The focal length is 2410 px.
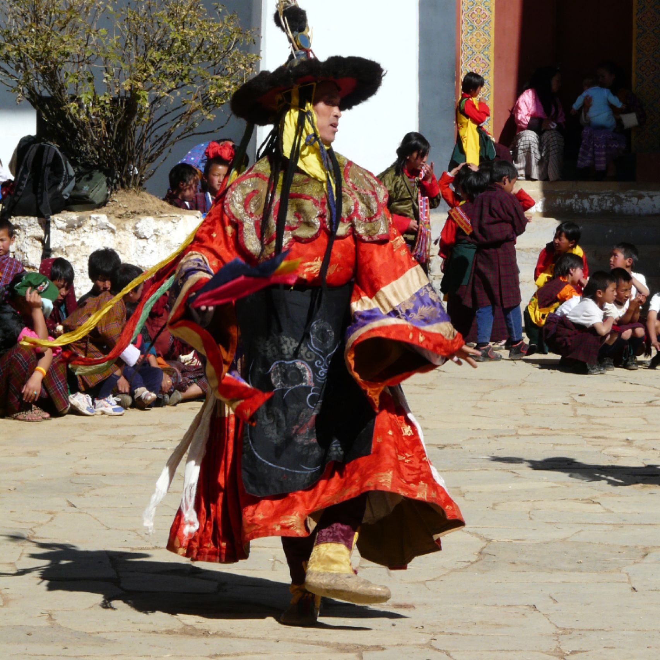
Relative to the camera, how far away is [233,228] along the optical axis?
750 cm

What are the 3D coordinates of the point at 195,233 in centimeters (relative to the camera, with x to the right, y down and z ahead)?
(-43, -31, 762)

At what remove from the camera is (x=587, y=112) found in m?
27.0

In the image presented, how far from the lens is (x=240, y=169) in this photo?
7969mm

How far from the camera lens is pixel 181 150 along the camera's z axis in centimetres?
2430

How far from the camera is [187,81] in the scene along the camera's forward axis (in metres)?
19.0

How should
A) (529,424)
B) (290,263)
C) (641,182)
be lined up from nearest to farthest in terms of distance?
(290,263) < (529,424) < (641,182)

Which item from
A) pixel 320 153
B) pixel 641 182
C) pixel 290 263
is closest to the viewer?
pixel 290 263

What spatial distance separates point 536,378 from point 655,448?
192 inches

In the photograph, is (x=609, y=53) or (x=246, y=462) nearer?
(x=246, y=462)

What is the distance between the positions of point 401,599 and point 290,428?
87 cm

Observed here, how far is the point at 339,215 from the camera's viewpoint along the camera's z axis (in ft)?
24.3

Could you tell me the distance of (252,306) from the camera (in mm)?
7363

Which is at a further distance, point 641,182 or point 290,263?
point 641,182

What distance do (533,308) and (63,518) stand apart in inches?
409

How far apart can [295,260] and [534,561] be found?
2.51 m

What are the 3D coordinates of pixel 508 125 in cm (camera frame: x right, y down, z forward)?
(205, -234, 2752)

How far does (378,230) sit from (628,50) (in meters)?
21.9

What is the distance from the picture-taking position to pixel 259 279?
627 cm

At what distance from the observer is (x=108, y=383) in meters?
15.5

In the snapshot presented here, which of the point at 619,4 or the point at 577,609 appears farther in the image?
the point at 619,4

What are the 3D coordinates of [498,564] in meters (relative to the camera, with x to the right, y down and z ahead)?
(0.60, 0.83, 8.53)

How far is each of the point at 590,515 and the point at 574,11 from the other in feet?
64.2
